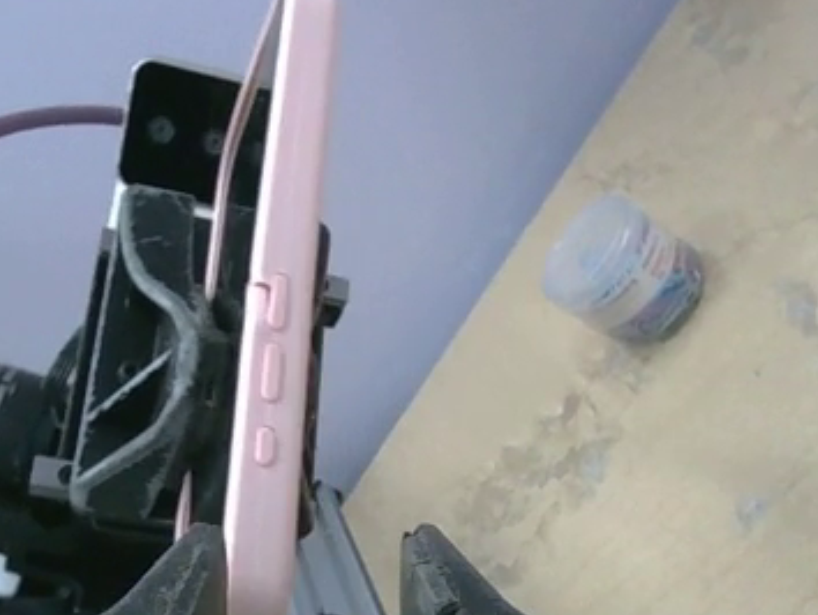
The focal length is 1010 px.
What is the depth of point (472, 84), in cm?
66.7
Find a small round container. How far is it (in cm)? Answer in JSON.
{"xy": [620, 271], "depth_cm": 46.1}
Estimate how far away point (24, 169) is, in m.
0.644
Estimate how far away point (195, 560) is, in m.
0.125
